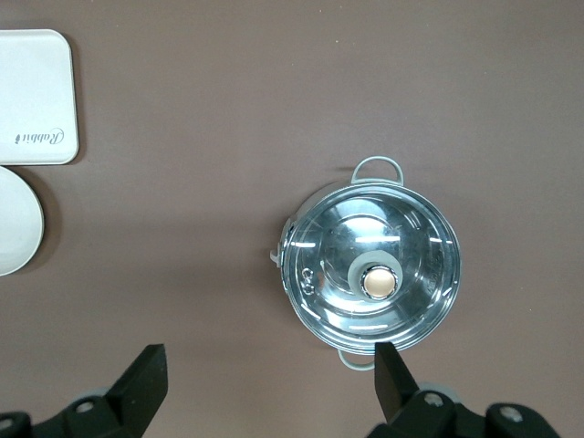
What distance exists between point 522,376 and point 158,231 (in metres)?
0.696

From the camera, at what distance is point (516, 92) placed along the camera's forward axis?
0.571m

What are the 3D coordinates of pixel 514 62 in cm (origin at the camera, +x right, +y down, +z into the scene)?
(35.6, -25.6, 56.6)

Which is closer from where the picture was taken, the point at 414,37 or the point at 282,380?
the point at 414,37

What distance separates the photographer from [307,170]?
0.597 m

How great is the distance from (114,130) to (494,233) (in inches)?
26.44

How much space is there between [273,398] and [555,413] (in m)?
0.508

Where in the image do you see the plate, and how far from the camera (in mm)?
(16, 233), 617 mm

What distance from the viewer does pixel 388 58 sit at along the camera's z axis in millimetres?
572

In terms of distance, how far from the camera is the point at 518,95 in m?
0.571

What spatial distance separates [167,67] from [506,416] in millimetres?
640

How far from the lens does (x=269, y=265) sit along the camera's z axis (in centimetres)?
61.8

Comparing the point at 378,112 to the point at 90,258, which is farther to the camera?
the point at 90,258

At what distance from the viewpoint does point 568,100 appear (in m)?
0.569

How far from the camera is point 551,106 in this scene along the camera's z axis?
0.571m

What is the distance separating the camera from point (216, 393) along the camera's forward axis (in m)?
0.648

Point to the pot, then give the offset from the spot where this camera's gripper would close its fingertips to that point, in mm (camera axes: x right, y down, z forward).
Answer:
(370, 274), offset (104, 6, 271)

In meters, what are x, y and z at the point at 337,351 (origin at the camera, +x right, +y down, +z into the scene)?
(0.077, 0.235, 0.632)
